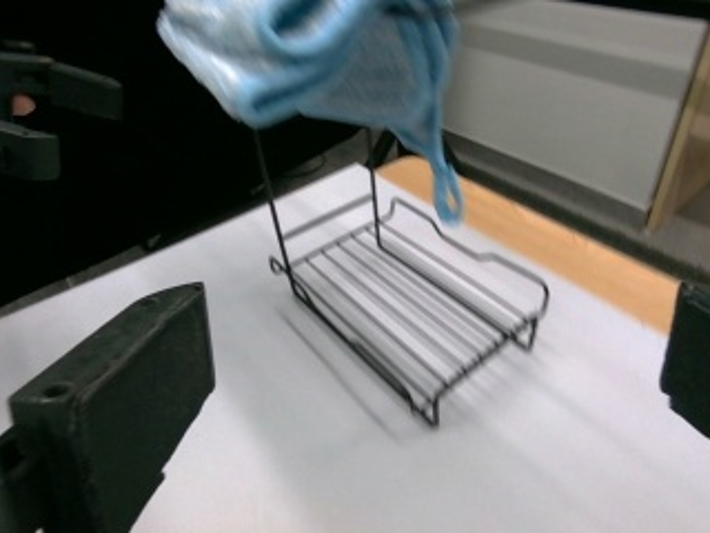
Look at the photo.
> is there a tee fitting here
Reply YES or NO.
NO
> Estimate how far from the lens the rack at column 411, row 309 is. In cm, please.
43.7 cm
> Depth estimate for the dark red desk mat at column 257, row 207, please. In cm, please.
Not in this picture
